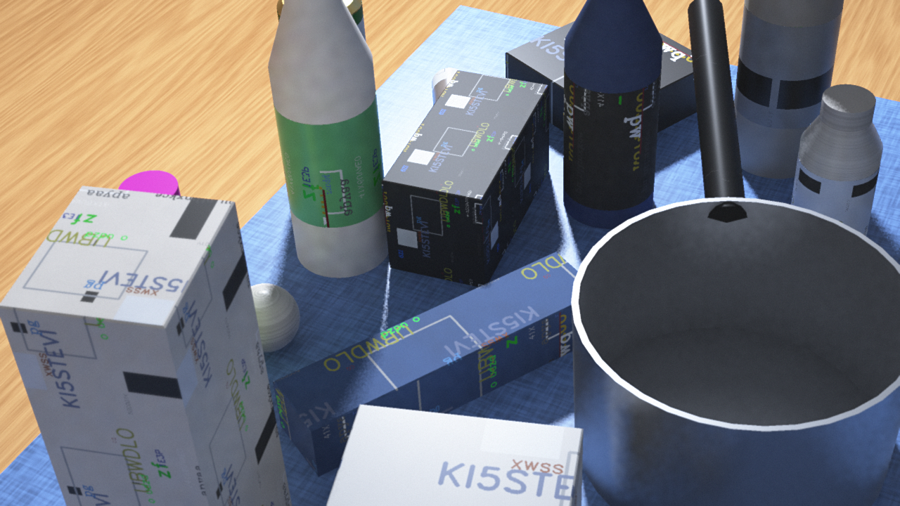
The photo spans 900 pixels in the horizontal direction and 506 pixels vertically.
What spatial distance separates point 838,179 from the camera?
31.40 inches

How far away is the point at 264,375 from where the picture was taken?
0.635 meters

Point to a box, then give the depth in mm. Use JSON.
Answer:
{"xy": [467, 178], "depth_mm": 805}

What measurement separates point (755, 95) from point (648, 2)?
1650 mm

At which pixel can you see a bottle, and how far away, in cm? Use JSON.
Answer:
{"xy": [840, 158], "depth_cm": 79.1}

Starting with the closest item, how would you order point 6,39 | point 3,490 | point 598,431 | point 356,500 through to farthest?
point 356,500, point 598,431, point 3,490, point 6,39

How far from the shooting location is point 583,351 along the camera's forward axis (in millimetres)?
659

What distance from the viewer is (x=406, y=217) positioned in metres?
0.818

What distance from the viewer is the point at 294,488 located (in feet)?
2.359

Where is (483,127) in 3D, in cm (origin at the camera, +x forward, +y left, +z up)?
(84.4, -2.1, 7.8)

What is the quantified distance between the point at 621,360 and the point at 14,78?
6.082 feet

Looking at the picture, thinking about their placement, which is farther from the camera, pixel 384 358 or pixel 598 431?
pixel 384 358

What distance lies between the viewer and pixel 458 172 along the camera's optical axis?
2.657ft

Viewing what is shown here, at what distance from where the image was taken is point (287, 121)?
2.560ft

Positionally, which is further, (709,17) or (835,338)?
(709,17)

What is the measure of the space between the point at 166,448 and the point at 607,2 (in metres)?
0.379

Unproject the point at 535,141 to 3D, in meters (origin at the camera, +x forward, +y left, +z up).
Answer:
(0.873, -0.055, 0.071)

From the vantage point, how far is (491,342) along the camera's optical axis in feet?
2.439

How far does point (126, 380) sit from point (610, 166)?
390 millimetres
